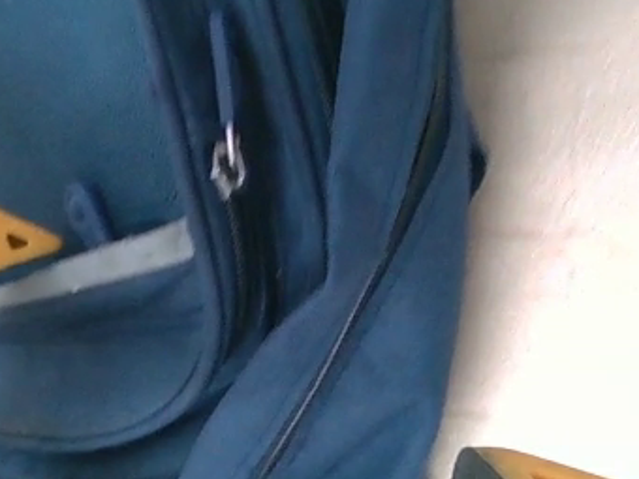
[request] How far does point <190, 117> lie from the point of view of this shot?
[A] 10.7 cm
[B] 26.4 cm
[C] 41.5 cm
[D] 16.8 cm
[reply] D
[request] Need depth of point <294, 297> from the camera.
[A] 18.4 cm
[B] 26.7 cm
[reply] A
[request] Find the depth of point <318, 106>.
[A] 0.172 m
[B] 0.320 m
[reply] A
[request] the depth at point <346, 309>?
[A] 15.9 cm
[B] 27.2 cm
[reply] A
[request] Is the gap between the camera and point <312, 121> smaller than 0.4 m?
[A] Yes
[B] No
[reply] A
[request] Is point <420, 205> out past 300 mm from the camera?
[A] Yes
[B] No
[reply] B
